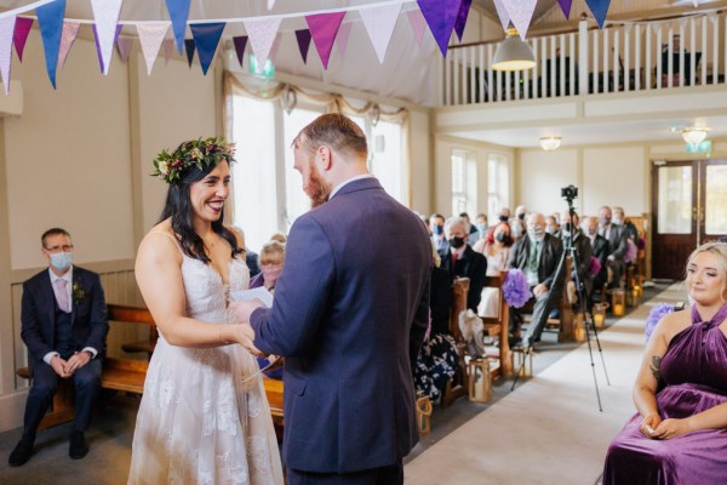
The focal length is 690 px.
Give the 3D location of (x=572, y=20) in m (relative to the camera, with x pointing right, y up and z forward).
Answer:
(3.95, 4.20, 13.06)

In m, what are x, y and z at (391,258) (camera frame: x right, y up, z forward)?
(0.07, -0.04, 1.72)

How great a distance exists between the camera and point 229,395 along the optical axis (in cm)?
242

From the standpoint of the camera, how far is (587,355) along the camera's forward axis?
6.51 metres

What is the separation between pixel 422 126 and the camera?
10.2 m

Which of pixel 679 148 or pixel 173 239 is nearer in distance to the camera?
pixel 173 239

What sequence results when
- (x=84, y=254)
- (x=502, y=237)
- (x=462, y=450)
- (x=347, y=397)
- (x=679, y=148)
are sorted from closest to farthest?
(x=347, y=397), (x=462, y=450), (x=84, y=254), (x=502, y=237), (x=679, y=148)

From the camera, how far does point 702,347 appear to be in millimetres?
2686

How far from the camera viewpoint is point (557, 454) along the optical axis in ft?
13.0

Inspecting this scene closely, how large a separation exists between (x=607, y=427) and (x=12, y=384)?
3.99 metres

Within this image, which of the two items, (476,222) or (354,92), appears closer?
(354,92)

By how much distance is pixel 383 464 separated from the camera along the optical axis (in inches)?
69.2

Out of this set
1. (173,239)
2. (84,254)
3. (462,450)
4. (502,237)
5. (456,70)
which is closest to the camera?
(173,239)

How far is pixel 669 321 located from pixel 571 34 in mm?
7453

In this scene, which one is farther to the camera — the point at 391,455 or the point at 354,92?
the point at 354,92

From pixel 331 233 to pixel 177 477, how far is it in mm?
1198

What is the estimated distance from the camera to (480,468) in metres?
3.76

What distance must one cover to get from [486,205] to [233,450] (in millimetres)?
10875

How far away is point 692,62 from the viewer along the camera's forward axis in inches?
345

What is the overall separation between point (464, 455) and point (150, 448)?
7.02 feet

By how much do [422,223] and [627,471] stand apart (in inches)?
53.7

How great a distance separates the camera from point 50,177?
500 centimetres

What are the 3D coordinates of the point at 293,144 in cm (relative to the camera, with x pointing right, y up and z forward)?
(-18, 25, 180)
